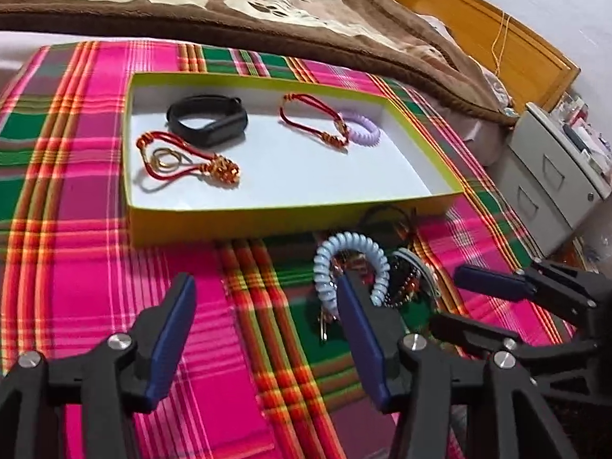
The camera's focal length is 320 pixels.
Where the yellow-rimmed box at (297, 184) is the reference, is the plaid cloth at (30, 260) right or left of it in the photo?

Left.

The plaid cloth at (30, 260) stays put while the yellow-rimmed box at (297, 184) is moved to it. Is that move closer to the camera or farther from the camera?

Closer.

So to get the black wristband to the plaid cloth at (30, 260), are we moving it closer to the camera or farther from the camera?

Closer.

Image-space vertical direction needed to move the plaid cloth at (30, 260) onto the yellow-rimmed box at (297, 184): up or down?

Up.

The black wristband: which way does the plaid cloth at (30, 260) have to move to get there, right or left?

Right.

